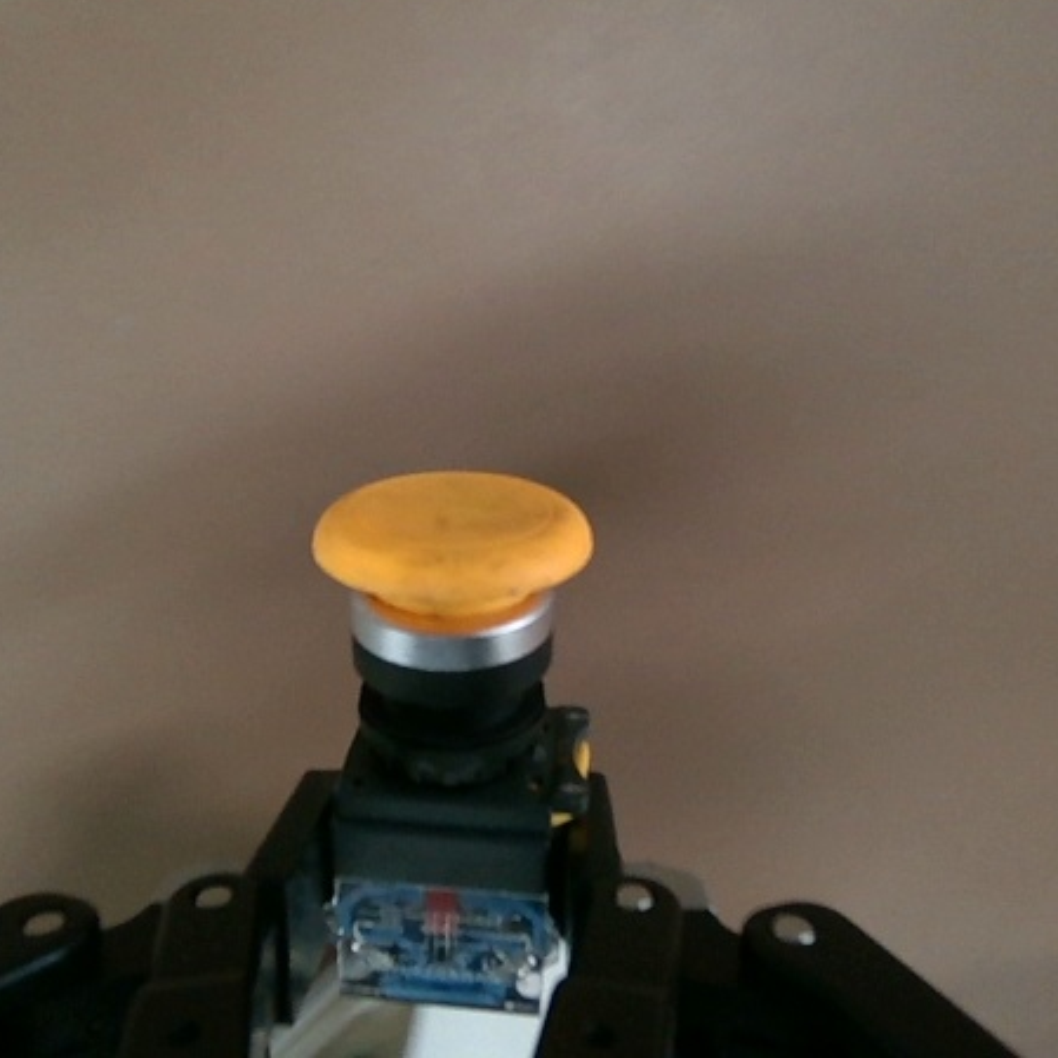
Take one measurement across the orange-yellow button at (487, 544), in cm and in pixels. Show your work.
Physical size ≈ 4.1 cm
Edges: (314, 544), (592, 544)
Size in the image = 592 − 314 = 278 px
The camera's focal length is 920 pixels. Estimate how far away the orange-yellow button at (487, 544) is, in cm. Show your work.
Depth = focal length × physical size / size in the image = 920 × 4.1 / 278 = 13.6 cm
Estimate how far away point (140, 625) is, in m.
0.492
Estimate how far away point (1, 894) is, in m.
0.558
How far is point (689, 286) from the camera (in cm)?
41.7
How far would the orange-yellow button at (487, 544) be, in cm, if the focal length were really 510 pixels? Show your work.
Depth = focal length × physical size / size in the image = 510 × 4.1 / 278 = 7.5 cm
